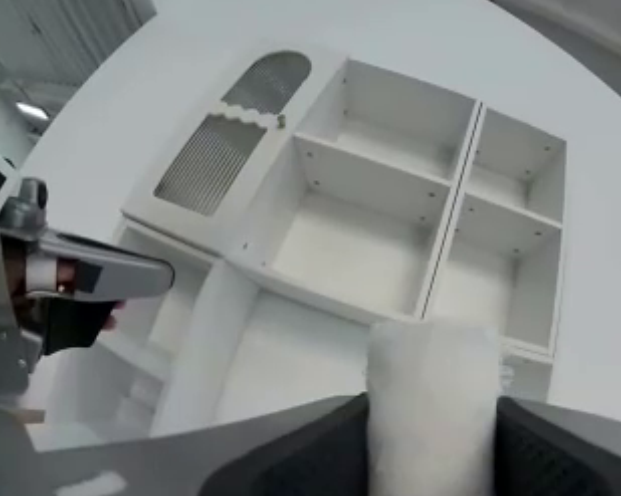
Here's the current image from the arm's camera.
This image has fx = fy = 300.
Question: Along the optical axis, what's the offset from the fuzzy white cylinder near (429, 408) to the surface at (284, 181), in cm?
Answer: It's 66.1 centimetres farther away.

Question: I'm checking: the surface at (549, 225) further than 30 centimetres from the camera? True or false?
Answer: true

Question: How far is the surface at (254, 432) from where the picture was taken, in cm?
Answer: Looks like 8.2 centimetres.

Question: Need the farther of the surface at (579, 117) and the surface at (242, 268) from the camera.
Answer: The surface at (579, 117), it's more distant.

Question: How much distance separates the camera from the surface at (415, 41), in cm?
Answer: About 110.5 centimetres from the camera.

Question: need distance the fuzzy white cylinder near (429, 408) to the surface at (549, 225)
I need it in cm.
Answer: 65.7 centimetres or so.

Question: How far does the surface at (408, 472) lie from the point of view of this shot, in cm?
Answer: Roughly 8.5 centimetres.

